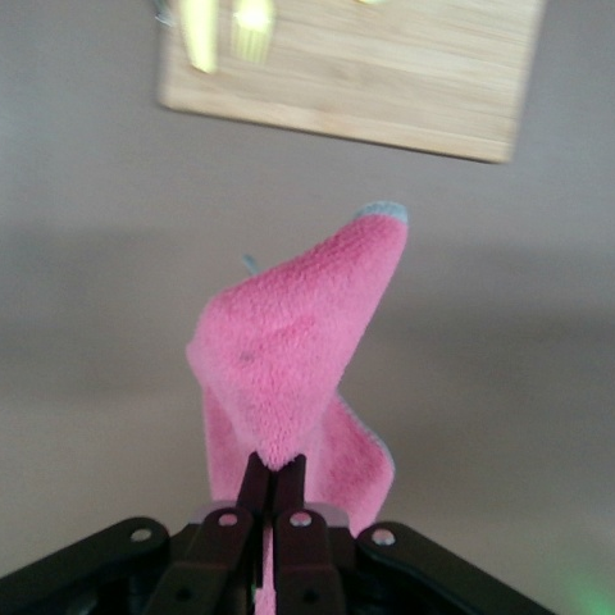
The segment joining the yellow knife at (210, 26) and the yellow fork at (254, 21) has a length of 1.4 in.
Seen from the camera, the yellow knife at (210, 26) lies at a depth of 16.1 in.
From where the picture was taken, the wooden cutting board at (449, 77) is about 18.1 in away.
